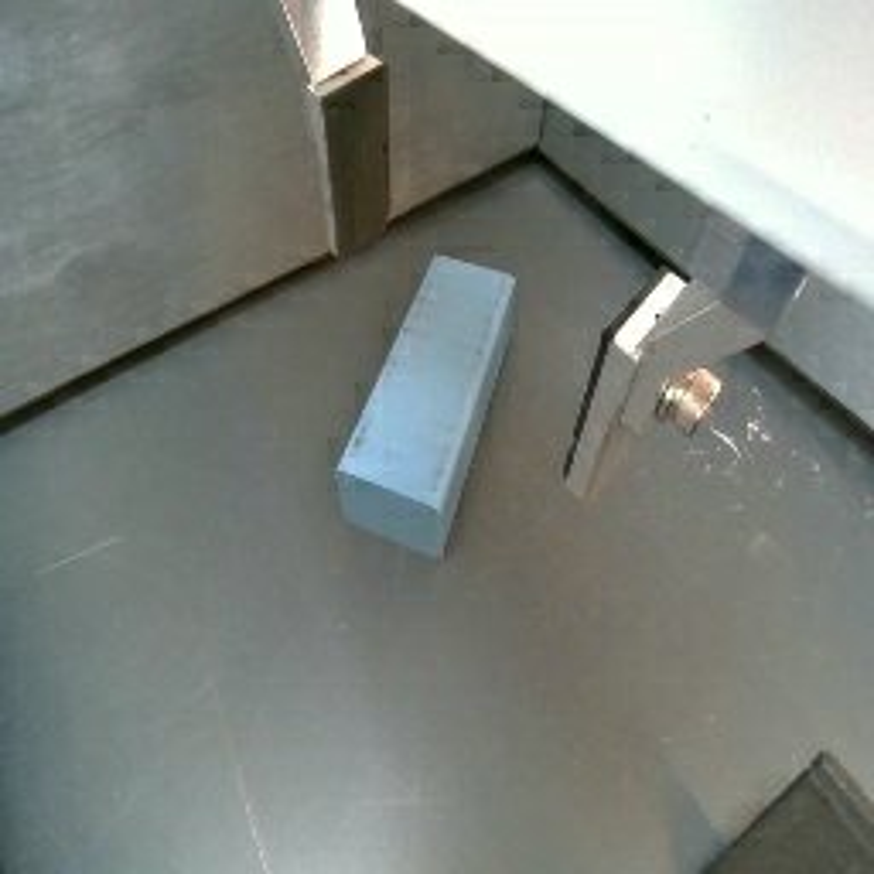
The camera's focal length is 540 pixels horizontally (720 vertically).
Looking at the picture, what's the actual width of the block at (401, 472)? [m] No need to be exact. 0.04 metres
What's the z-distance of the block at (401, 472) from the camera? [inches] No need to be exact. 7 inches
